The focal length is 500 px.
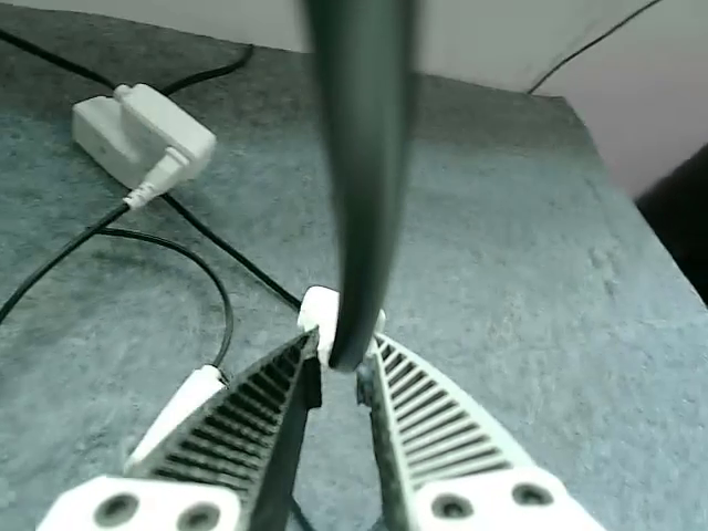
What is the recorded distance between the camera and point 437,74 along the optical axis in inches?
22.02

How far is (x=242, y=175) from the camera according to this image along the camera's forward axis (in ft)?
1.123

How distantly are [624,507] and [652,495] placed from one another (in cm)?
3.3

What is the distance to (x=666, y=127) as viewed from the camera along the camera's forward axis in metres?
0.829

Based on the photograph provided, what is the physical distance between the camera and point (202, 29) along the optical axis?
0.408 m

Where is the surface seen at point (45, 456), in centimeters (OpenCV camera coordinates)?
(-13.0, 8.1, 21.1)

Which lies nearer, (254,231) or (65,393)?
(65,393)

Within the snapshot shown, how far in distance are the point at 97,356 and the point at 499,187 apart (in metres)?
0.368

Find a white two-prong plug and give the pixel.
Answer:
(318, 313)

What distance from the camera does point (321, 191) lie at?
1.203 ft

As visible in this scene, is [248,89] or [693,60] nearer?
[248,89]

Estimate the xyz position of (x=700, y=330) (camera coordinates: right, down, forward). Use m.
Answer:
(0.343, 0.064, 0.494)

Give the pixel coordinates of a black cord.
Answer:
(355, 165)

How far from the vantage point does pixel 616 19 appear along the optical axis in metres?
0.582

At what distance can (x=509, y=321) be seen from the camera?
1.248 ft

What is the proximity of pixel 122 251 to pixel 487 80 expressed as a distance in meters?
0.481

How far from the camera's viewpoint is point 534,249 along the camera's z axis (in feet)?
1.459

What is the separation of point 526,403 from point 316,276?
6.62 inches

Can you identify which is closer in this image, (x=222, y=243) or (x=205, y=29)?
(x=222, y=243)
